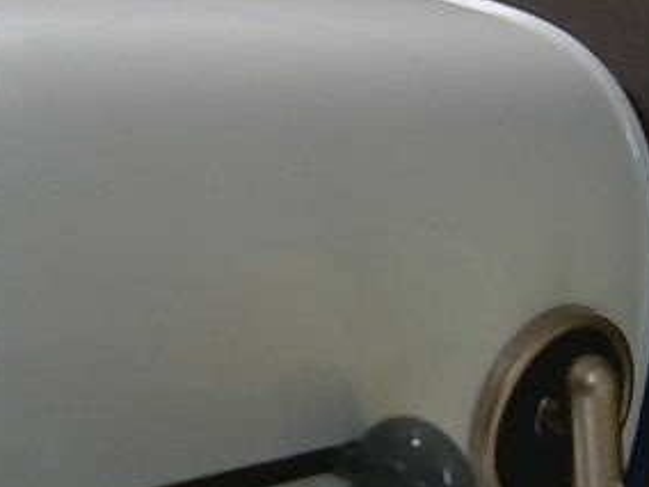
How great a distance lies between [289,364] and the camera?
160mm

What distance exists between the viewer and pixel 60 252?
0.463 ft

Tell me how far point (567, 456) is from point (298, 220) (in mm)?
72

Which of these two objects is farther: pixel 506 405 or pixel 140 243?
pixel 506 405

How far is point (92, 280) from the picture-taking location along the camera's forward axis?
14.3 cm

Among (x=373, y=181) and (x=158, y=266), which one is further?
(x=373, y=181)

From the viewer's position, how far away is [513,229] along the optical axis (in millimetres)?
186

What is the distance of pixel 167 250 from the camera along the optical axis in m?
0.148

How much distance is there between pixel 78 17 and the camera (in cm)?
16.2

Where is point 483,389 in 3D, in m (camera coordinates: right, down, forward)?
(0.027, 0.025, 0.183)

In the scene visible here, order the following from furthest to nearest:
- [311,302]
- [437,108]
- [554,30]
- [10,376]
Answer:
[554,30]
[437,108]
[311,302]
[10,376]

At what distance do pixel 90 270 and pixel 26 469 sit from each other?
0.027 meters

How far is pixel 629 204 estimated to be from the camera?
0.202 m

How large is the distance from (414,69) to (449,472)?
0.227ft

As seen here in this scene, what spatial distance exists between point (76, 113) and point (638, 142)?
11.3 cm

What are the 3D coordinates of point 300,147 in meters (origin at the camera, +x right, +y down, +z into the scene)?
(-0.004, -0.015, 0.164)

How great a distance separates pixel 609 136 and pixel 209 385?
0.316 feet

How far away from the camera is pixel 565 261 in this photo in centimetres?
19.3

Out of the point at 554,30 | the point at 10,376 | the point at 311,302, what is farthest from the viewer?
the point at 554,30

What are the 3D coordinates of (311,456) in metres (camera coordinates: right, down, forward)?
(-0.002, 0.033, 0.167)

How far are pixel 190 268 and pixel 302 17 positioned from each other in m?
0.061

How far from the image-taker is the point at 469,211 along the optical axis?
0.595 ft

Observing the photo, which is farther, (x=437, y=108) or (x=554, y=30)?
(x=554, y=30)
